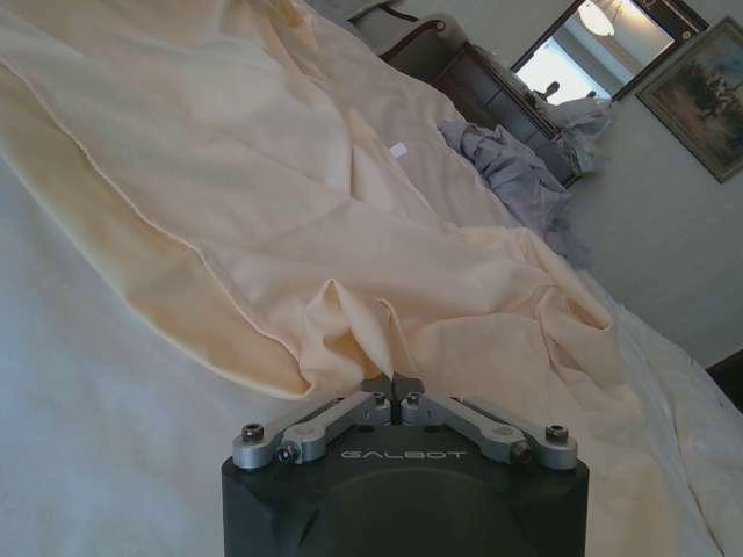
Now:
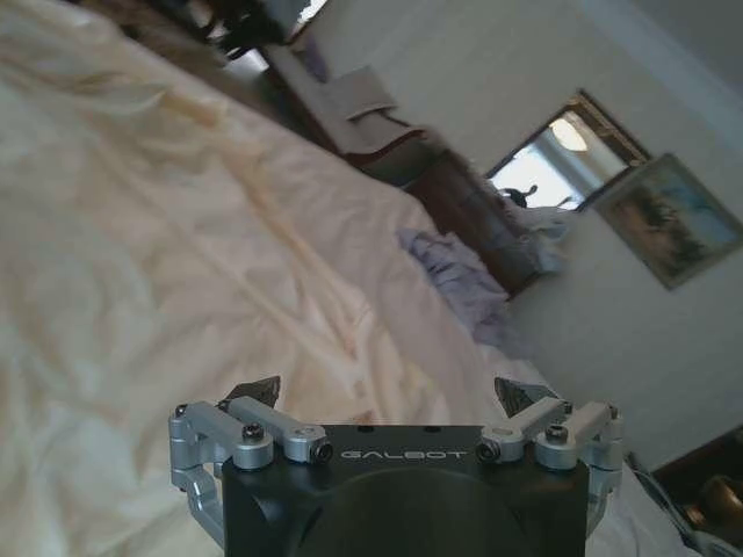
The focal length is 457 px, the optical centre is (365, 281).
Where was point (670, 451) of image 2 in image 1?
[717, 352]
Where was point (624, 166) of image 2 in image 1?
[670, 41]
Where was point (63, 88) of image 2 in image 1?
out of view
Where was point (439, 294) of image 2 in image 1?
[498, 198]
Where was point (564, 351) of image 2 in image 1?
[602, 258]
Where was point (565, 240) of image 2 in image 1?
[604, 136]
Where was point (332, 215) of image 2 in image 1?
[372, 99]
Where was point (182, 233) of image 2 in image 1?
[179, 99]
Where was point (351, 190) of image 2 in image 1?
[382, 77]
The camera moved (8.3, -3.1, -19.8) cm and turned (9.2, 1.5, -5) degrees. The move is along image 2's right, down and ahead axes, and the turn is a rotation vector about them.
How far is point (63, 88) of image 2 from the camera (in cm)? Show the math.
Same point in image 1: out of view, so can't triangulate
Depth by eye ≈ 52.2 cm
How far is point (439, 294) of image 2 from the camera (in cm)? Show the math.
Same point in image 1: (498, 198)
Lens distortion: small
With the camera's turn undone = (498, 198) rotated by (-9.2, -1.5, 5) degrees = (487, 284)
Shift in x = 487 − 439 = 48 px
Pixels from centre = 487 − 365 = 122 px
Depth = (focal length × move right − pixels from centre × move ahead) / shift = (457 × 8.3 − 122 × (-19.8)) / 48 = (3793.1 − (-2415.6)) / 48 = 6208.7 / 48 = 129.3 cm
